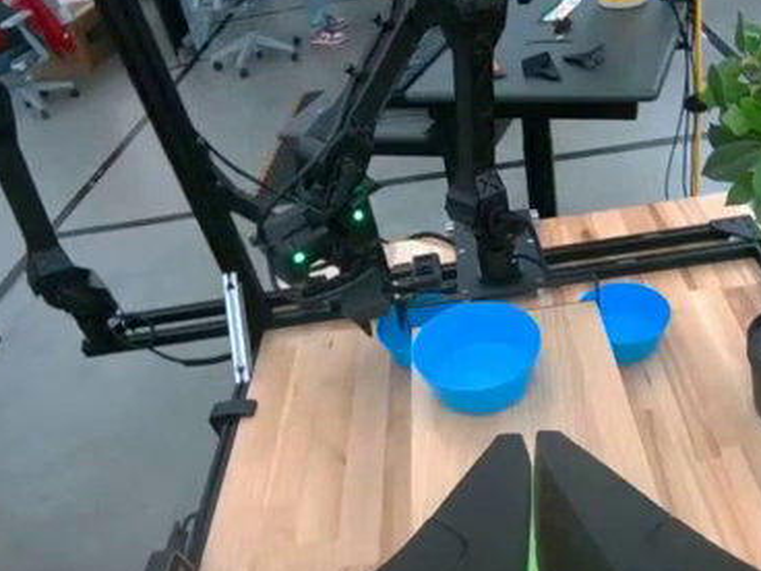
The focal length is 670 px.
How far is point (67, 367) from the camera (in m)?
2.385
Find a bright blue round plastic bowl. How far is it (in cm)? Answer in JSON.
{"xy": [480, 342], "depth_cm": 64.4}
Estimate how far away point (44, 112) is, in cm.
436.6
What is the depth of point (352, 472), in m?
0.771
